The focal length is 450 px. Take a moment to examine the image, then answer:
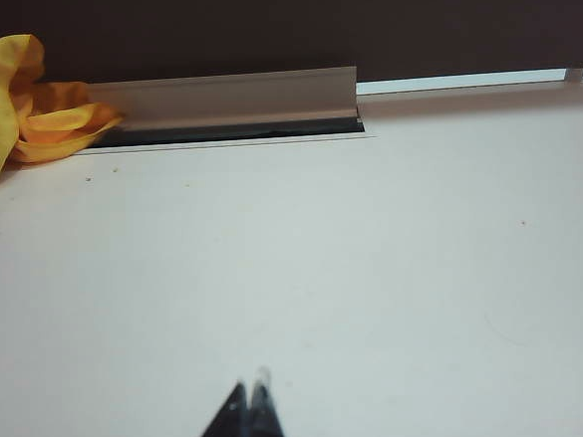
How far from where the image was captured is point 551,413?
22.8 cm

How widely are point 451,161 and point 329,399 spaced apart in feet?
1.030

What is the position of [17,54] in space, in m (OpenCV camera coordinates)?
(-0.322, -0.194, 0.537)

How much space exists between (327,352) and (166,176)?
299 mm

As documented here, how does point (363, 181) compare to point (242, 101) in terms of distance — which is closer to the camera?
point (363, 181)

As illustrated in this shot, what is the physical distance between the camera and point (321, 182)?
1.494ft

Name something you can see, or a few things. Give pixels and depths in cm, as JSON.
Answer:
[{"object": "yellow cloth", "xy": [11, 105], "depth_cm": 53.8}, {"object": "pale metal rail", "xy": [236, 95], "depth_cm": 62.6}]

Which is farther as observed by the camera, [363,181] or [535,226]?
[363,181]

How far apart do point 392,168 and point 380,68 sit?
0.233 meters

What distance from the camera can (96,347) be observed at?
0.950 ft

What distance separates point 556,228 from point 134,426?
0.334 m

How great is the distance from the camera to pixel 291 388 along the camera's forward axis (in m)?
0.253

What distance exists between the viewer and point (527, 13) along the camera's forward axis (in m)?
0.597

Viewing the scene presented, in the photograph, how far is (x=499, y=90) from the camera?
2.128ft

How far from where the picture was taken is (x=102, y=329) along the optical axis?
11.90 inches

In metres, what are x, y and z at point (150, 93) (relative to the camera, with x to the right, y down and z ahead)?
(-0.193, -0.173, 0.626)

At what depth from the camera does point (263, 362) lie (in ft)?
0.883
